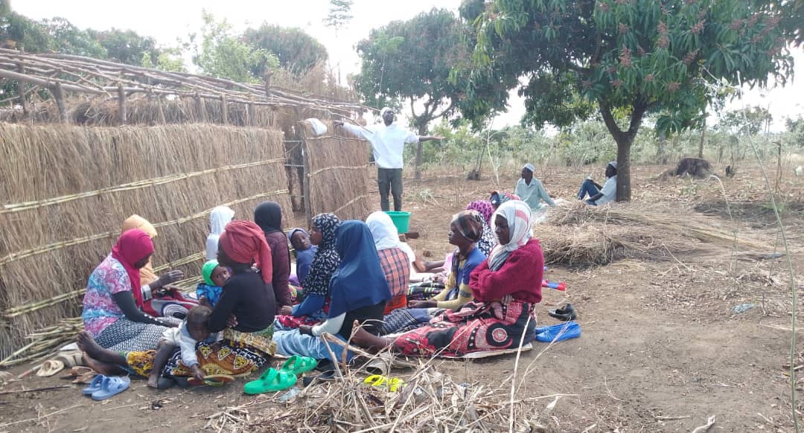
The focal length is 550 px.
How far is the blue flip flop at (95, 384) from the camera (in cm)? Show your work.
Edges: (103, 374), (85, 396)
Real size ≈ 17.8 cm
Apparent size = √((103 - 85)² + (396 - 374)²) = 28 px
Depth = focal length × real size / apparent size = 550 × 17.8 / 28 = 349.6 cm
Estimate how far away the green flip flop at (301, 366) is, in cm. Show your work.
Edges: (283, 363), (315, 368)
Real size ≈ 22.4 cm
Apparent size = √((315 - 283)² + (368 - 363)²) = 32 px
Depth = focal length × real size / apparent size = 550 × 22.4 / 32 = 385.0 cm
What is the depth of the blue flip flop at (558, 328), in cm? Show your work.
Edges: (535, 328), (580, 329)
Real size ≈ 34.6 cm
Apparent size = √((580 - 535)² + (329 - 328)²) = 45 px
Depth = focal length × real size / apparent size = 550 × 34.6 / 45 = 422.9 cm
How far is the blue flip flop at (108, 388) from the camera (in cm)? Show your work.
Edges: (91, 397), (130, 379)
Real size ≈ 27.4 cm
Apparent size = √((130 - 91)² + (397 - 379)²) = 43 px
Depth = focal length × real size / apparent size = 550 × 27.4 / 43 = 350.5 cm
